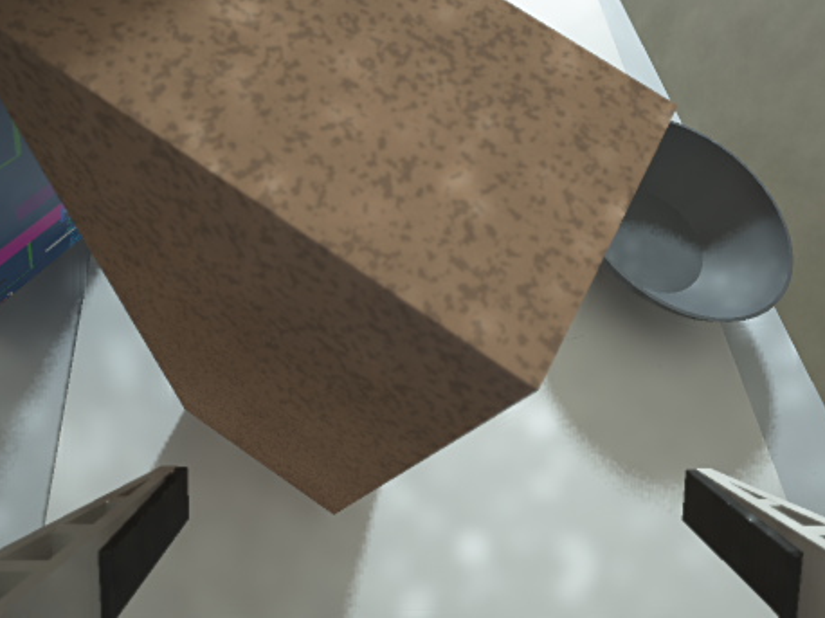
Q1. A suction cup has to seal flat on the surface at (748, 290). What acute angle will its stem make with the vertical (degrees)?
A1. 49

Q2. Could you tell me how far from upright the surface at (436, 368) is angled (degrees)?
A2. 0

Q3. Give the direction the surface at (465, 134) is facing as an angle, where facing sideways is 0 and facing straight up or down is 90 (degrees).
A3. 90

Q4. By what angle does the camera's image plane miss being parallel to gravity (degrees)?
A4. 62

